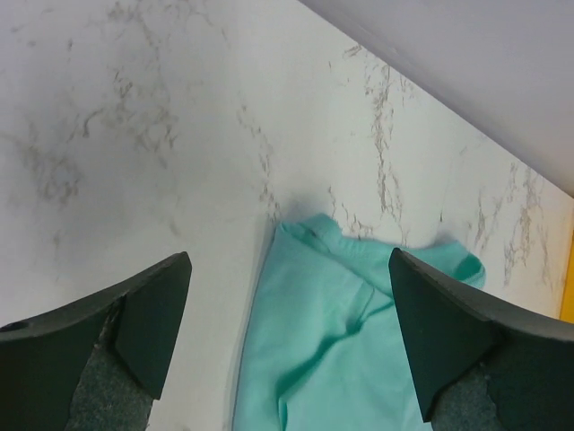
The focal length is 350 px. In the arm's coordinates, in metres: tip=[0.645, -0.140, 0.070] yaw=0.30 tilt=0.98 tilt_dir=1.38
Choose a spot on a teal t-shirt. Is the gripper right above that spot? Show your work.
Teal t-shirt: at (326, 363)
Where the gripper would land: (231, 246)
Error right in the image ~ 0.060 m
Error up in the image ~ -0.079 m
Image right, in the arm's axes = (cos(yaw), sin(yaw)) = (cos(0.30), sin(0.30)) = (0.955, 0.296)
Image up, in the arm's axes = (-sin(yaw), cos(yaw)) = (-0.296, 0.955)
Move = error right * image right + error up * image up = 0.060 * (0.955, 0.296) + (-0.079) * (-0.296, 0.955) = (0.081, -0.058) m
New position = tip + move = (0.645, -0.140) + (0.081, -0.058) = (0.726, -0.198) m
Length of the move = sqrt(0.081**2 + (-0.058)**2) = 0.100 m
Lined up (within 0.02 m)? 0.100 >= 0.02, so no
